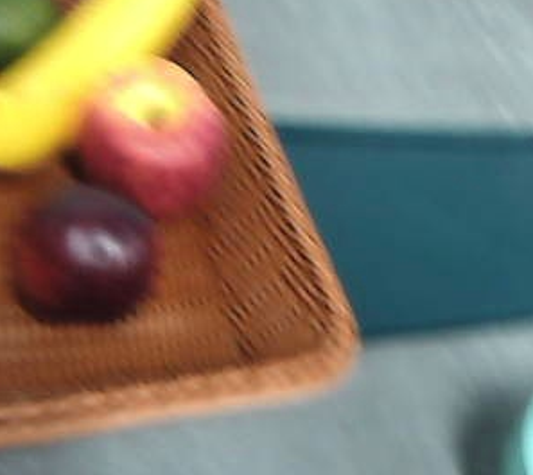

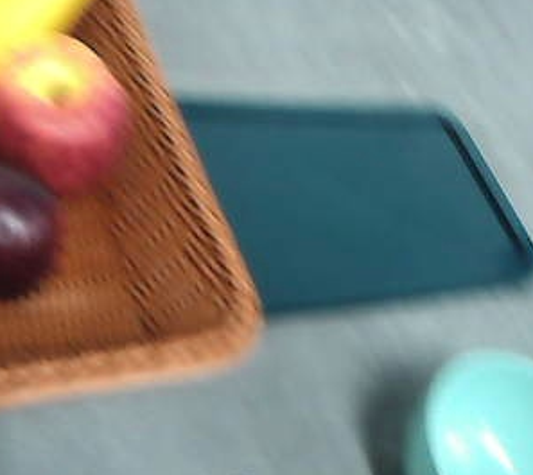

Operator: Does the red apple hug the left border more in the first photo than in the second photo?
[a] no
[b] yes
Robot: [a]
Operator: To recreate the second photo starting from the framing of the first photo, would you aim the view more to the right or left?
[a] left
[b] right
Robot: [b]
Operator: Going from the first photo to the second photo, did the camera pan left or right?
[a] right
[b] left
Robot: [a]
